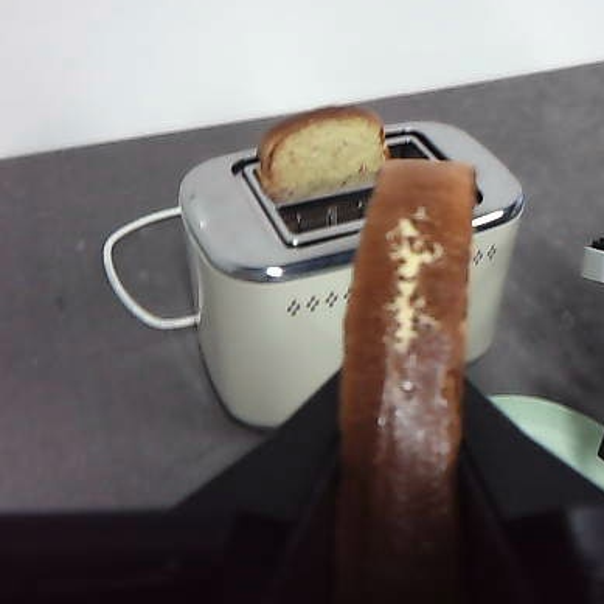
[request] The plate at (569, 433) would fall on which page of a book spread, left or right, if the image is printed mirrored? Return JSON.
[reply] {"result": "left"}
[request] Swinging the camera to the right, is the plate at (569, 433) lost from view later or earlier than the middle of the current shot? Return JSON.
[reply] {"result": "later"}
